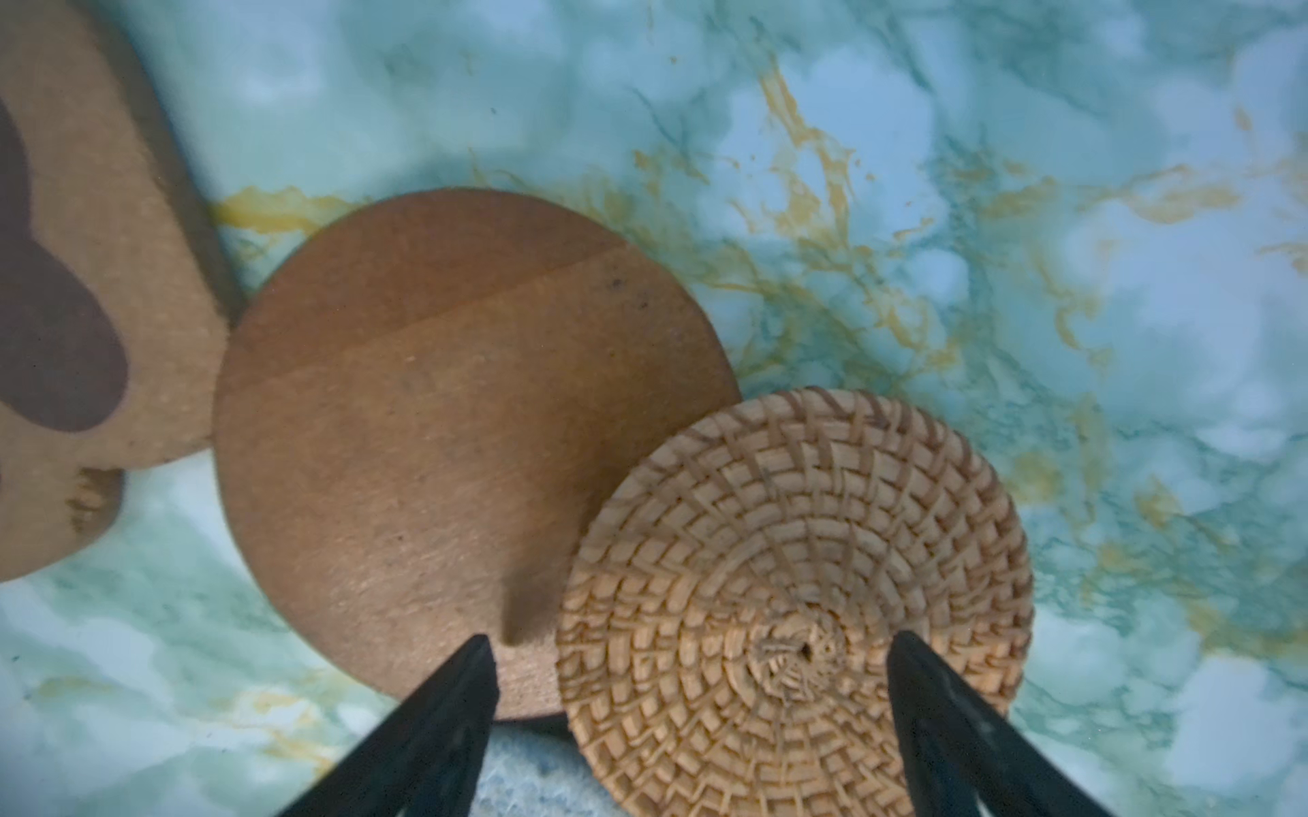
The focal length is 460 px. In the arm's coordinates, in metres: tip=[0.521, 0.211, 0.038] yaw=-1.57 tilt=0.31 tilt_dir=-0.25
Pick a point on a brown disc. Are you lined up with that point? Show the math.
Brown disc: pixel (452, 453)
Where the gripper would land: (680, 650)
Error right in the picture ≈ -0.049 m
Error up in the picture ≈ 0.039 m
Picture right, in the arm's axes = (cos(yaw), sin(yaw)) = (cos(-1.57), sin(-1.57)) = (0.001, -1.000)
Picture up, in the arm's axes = (-sin(yaw), cos(yaw)) = (1.000, 0.001)
Move = error right × picture right + error up × picture up = -0.049 × (0.001, -1.000) + 0.039 × (1.000, 0.001) = (0.039, 0.049) m
Target = tip + move = (0.521, 0.211) + (0.039, 0.049) = (0.560, 0.260) m
Length of the move = √(0.039² + 0.049²) = 0.063 m
Lined up (within 0.02 m)? 0.063 ≥ 0.02, so no
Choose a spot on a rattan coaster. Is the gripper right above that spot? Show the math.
Rattan coaster: pixel (793, 565)
Where the gripper would land: (680, 650)
Error right in the picture ≈ 0.023 m
Error up in the picture ≈ 0.018 m
Picture right, in the arm's axes = (cos(yaw), sin(yaw)) = (cos(-1.57), sin(-1.57)) = (0.001, -1.000)
Picture up, in the arm's axes = (-sin(yaw), cos(yaw)) = (1.000, 0.001)
Move = error right × picture right + error up × picture up = 0.023 × (0.001, -1.000) + 0.018 × (1.000, 0.001) = (0.018, -0.023) m
Target = tip + move = (0.521, 0.211) + (0.018, -0.023) = (0.539, 0.188) m
Length of the move = √(0.018² + (-0.023)²) = 0.029 m
Lined up (within 0.02 m)? 0.029 ≥ 0.02, so no
